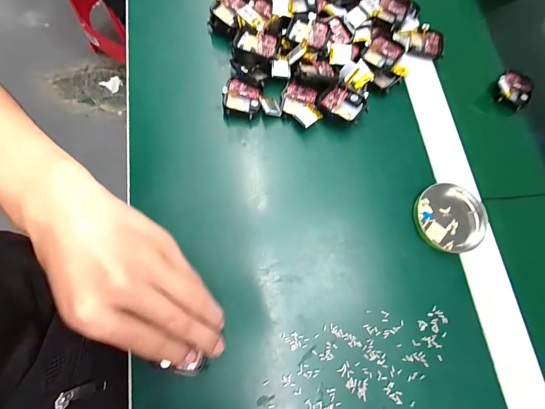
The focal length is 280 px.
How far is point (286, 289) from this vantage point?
24.9 cm

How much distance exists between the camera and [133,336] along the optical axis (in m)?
0.172

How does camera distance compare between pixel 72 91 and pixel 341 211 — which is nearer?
pixel 341 211

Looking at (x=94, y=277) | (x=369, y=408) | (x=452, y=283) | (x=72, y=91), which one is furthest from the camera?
(x=72, y=91)

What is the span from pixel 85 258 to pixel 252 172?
0.157 meters

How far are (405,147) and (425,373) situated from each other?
0.685 ft

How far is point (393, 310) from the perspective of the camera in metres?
0.249

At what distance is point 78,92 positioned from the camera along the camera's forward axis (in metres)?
1.087

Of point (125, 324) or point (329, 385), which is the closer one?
point (125, 324)

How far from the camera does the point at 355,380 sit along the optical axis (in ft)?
0.760

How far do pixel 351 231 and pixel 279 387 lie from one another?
0.472 feet

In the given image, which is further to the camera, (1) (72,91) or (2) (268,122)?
(1) (72,91)

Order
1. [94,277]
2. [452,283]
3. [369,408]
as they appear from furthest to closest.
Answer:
[452,283] → [369,408] → [94,277]

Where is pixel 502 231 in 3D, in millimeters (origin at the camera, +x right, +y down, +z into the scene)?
(278, 33, 343)

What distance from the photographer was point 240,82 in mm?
292

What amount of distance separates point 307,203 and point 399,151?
0.113m

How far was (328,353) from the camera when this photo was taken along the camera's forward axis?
235 mm

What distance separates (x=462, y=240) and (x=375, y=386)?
15.5cm

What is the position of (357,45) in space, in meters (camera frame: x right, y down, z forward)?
(0.092, -0.173, 0.309)

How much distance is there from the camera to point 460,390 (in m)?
0.241

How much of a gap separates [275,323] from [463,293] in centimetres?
17.2

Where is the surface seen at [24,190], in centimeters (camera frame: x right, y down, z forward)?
(-16.1, -0.9, 18.5)

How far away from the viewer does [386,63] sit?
300 mm
